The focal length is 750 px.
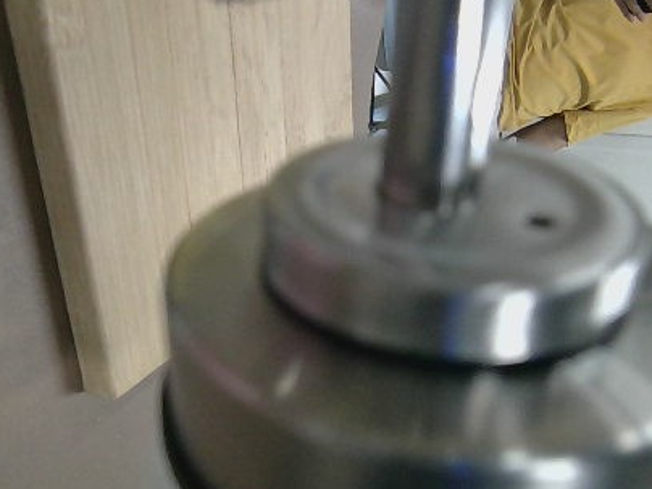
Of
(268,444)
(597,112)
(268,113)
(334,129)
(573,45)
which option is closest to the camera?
(268,444)

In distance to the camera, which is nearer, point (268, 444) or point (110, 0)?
point (268, 444)

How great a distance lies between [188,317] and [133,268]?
0.214ft

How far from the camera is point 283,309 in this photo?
0.232 m

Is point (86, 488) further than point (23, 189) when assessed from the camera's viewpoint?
Yes

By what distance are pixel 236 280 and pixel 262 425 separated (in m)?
0.062

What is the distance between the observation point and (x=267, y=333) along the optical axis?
0.745 feet

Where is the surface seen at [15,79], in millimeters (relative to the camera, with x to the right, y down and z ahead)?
(-105, -56, 253)

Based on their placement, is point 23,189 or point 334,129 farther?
point 334,129

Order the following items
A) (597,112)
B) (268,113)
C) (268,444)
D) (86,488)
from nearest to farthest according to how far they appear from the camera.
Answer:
(268,444) → (86,488) → (268,113) → (597,112)

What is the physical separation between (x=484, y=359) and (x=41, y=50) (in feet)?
0.565

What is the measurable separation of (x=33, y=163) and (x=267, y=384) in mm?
123

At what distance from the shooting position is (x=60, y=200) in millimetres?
267

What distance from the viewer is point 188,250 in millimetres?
286

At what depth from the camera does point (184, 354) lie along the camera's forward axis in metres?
0.231

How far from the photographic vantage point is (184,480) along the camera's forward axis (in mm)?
234

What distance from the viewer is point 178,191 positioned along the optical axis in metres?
0.316

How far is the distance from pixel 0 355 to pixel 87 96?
0.319 ft

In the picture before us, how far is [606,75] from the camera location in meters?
1.842

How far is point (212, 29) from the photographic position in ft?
1.065

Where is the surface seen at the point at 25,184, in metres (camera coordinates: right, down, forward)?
(-0.106, -0.021, 0.262)

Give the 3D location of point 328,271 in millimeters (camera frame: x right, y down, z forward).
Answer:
(1, 8, 220)

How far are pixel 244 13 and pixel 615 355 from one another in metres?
0.217
